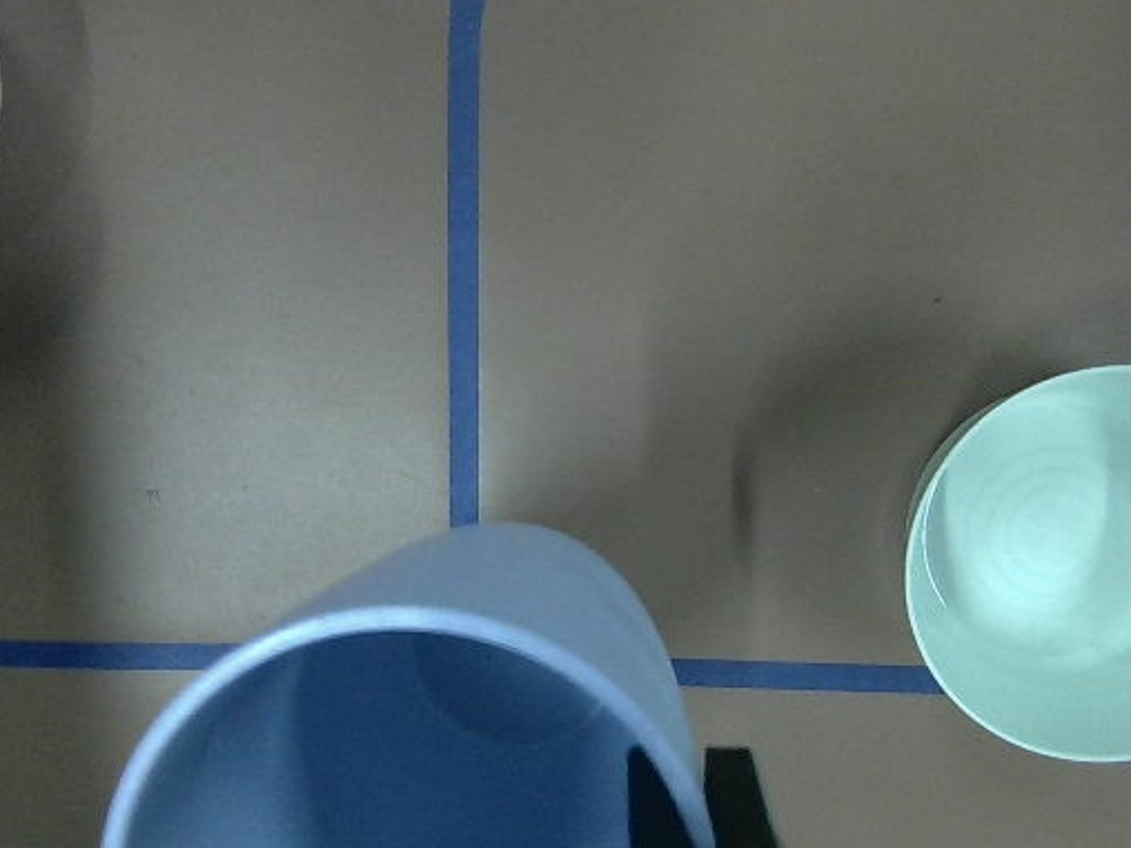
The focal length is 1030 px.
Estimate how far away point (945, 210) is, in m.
0.328
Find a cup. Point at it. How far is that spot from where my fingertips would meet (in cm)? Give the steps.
Where the fingertips would meet: at (691, 814), depth ≈ 16.0 cm
Cup: at (1112, 537), depth ≈ 34.1 cm
Forward = object depth − fingertip depth = 34.1 − 16.0 = 18.1 cm
Right of the fingertips ≈ 15.3 cm
Down from the fingertips ≈ -2.6 cm
Total distance = √(forward² + right² + down²) = √(18.1² + 15.3² + (-2.6)²) = 23.8 cm
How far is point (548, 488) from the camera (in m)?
0.343
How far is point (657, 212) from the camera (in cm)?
32.9
